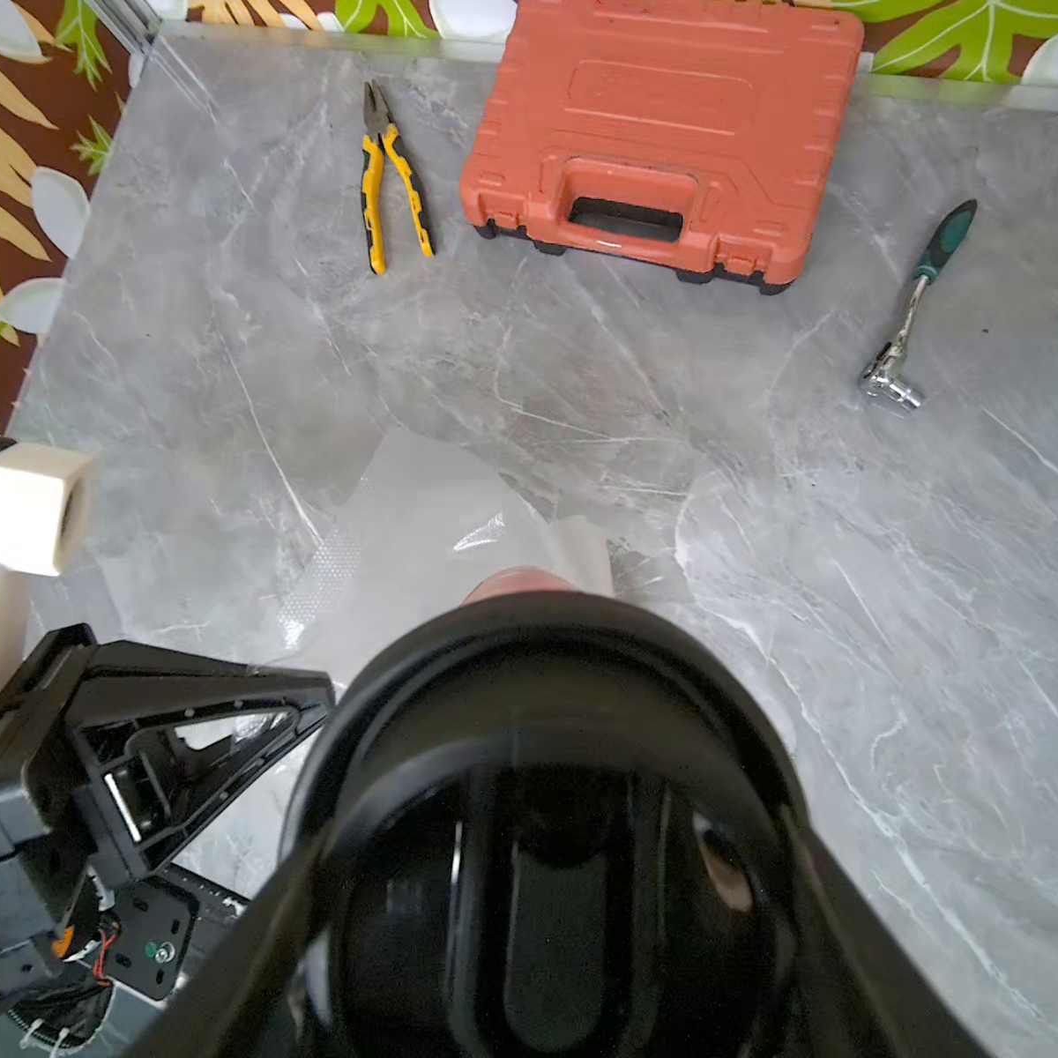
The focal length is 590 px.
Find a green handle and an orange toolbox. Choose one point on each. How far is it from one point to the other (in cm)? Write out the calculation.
Green handle: at (956, 222), depth: about 42.5 cm
Orange toolbox: at (662, 119), depth: about 44.1 cm
Difference across the image: about 22.1 cm
Depth difference = 44.1 - 42.5 = 1.6 cm
Distance = sqrt(difference across the image^2 + depth difference^2) = sqrt(22.1^2 + 1.6^2) = 22.2 cm
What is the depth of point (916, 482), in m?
0.42
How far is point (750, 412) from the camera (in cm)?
45.2
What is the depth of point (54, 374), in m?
0.58
